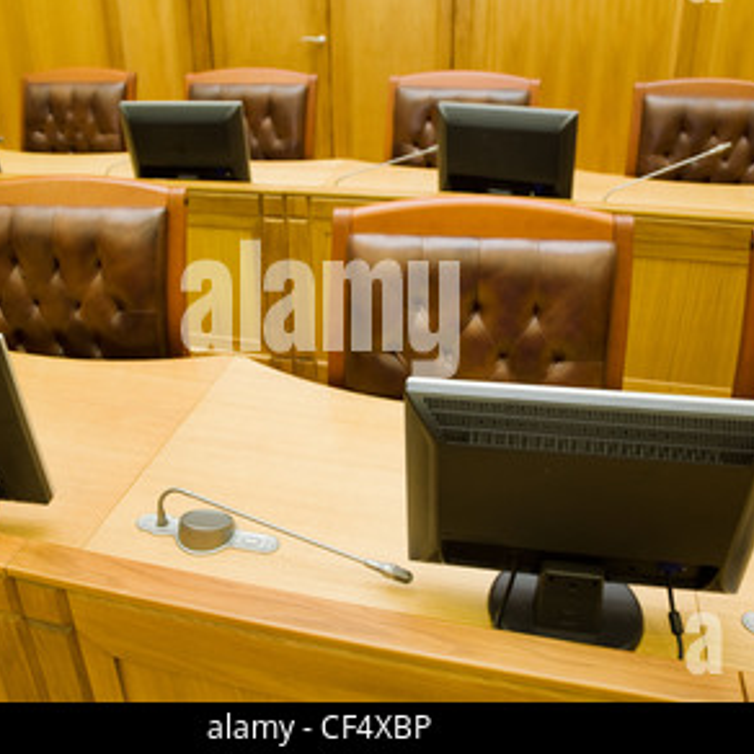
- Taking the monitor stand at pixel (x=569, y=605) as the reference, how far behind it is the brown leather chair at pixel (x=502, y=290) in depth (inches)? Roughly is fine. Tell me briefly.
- The brown leather chair at pixel (x=502, y=290) sits 20 in further back.
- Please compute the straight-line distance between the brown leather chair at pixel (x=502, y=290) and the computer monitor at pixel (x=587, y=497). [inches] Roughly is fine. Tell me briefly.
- My estimate is 25 in.
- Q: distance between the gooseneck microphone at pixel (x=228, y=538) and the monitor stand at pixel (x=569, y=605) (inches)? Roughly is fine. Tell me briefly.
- Roughly 17 in.
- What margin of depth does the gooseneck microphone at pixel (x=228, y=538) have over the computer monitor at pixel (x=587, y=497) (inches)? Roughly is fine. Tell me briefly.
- 10 in, approximately.
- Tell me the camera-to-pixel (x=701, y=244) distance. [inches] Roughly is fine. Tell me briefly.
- Close to 90 in.
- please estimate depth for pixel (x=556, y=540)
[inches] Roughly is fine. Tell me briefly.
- It's roughly 43 in from the lens.
